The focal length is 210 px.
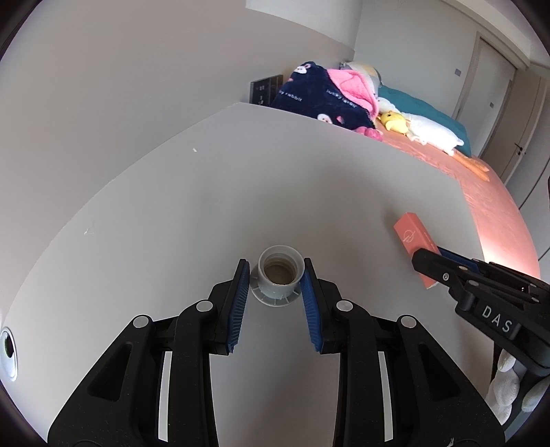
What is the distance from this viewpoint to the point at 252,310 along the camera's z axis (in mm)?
135

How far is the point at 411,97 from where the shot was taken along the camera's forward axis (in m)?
1.38

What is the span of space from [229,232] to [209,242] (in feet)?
0.06

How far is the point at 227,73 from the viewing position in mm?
322

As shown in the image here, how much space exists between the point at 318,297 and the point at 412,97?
2126mm

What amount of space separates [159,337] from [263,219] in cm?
14.0

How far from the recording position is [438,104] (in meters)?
1.89

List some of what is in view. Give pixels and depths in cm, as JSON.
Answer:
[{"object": "small grey plastic cap", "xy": [279, 272], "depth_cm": 12.0}, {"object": "pale grey tabletop", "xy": [171, 206], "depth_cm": 18.9}]

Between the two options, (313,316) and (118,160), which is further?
(118,160)

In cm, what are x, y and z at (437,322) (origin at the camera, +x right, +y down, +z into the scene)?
(14.3, 9.2, 13.1)

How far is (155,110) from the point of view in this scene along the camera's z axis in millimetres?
227

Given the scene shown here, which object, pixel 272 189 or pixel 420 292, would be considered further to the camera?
pixel 272 189

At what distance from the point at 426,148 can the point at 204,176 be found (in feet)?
4.84

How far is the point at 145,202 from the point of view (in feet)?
0.62

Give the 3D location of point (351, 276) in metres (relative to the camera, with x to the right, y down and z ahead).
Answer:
(0.061, 0.046, 0.159)

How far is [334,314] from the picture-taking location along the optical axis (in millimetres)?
73

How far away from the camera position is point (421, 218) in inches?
8.52
